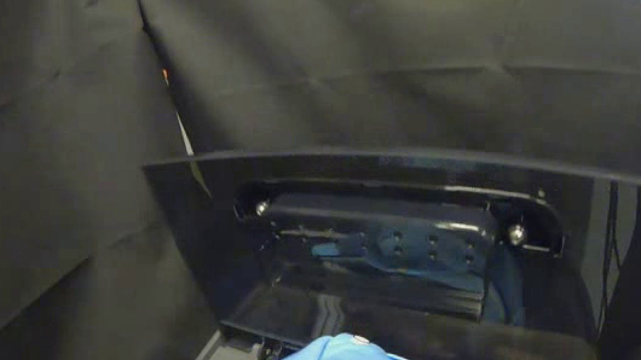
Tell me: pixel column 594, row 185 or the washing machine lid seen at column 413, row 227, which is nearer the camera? Pixel column 594, row 185, I think.
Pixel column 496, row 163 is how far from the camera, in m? That's 0.171 metres.
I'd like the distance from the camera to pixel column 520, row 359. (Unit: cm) The depth is 22.9 centimetres.
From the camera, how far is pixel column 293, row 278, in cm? About 27.9 centimetres.
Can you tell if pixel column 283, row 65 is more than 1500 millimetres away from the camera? no
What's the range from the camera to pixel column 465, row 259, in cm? Close to 19.7 centimetres.
